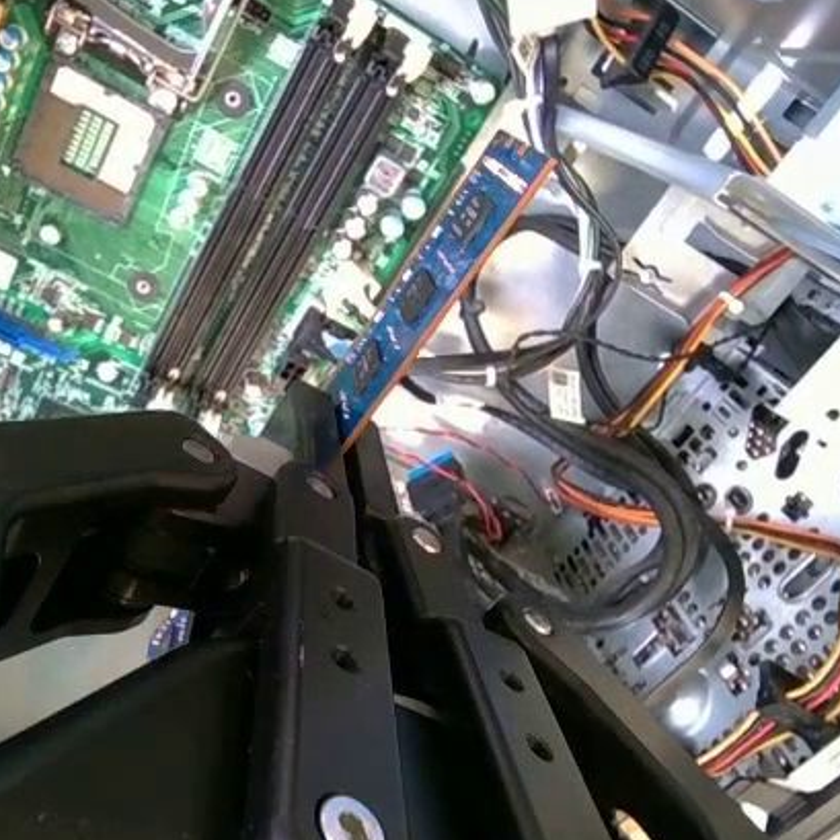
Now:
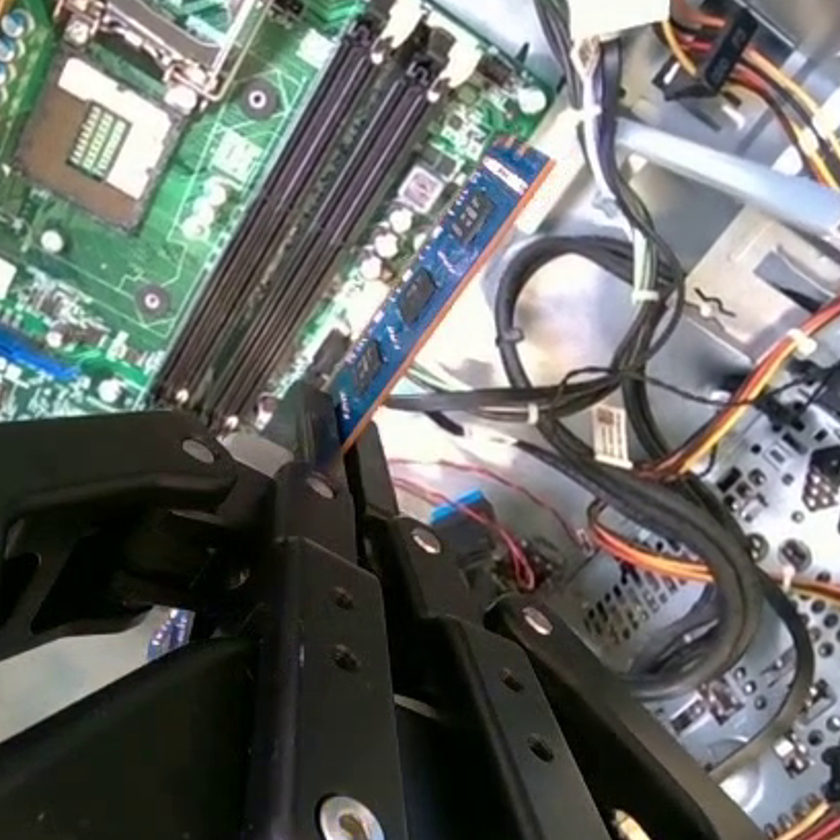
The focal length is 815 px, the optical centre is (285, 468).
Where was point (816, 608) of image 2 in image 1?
[756, 546]
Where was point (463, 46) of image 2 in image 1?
[416, 44]
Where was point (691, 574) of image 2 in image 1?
[644, 520]
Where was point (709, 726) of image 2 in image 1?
[665, 658]
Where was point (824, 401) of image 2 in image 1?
[762, 359]
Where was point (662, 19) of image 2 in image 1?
[590, 16]
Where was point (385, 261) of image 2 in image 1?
[354, 243]
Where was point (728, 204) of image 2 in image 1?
[657, 182]
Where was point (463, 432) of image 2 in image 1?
[435, 399]
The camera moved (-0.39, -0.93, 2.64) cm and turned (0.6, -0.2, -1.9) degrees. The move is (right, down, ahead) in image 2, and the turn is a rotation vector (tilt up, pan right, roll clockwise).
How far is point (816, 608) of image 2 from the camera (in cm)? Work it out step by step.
In image 1: (756, 546)
Lens distortion: small
Without the rotation = (756, 546) rotated by (-0.6, 0.2, 1.9) degrees = (757, 570)
Parallax in x = 757 − 816 = -59 px
Pixels from centre = 757 − 285 = 472 px
Depth = (focal length × move right − pixels from centre × move ahead) ÷ parallax = (815 × (-0.39) − 472 × 2.64) ÷ (-59) = (-317.85 − 1246.08) ÷ (-59) = -1563.93 ÷ (-59) = 26.5 cm
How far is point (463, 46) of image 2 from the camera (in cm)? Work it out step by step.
In image 1: (416, 44)
Lens distortion: small
Without the rotation = (416, 44) rotated by (-0.6, 0.2, 1.9) degrees = (432, 59)
Parallax in x = 432 − 463 = -31 px
Pixels from centre = 432 − 285 = 147 px
Depth = (focal length × move right − pixels from centre × move ahead) ÷ parallax = (815 × (-0.39) − 147 × 2.64) ÷ (-31) = (-317.85 − 388.08) ÷ (-31) = -705.93 ÷ (-31) = 22.8 cm
